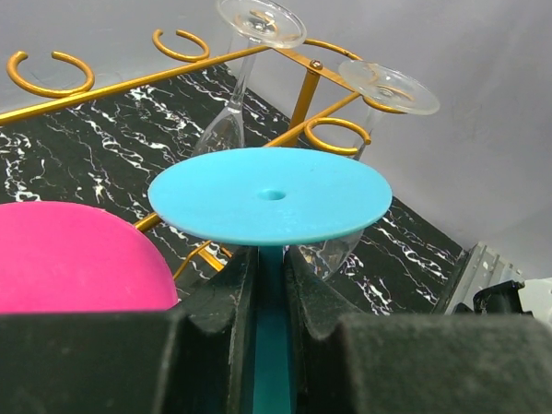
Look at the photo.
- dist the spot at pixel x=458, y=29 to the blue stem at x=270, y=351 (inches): 25.6
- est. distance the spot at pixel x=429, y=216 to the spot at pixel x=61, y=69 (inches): 29.3
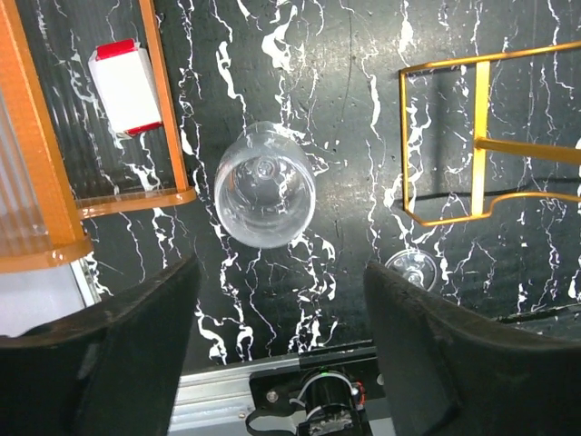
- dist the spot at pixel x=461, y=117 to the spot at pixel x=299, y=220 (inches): 9.9
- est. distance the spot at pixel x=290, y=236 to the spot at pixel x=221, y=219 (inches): 1.7
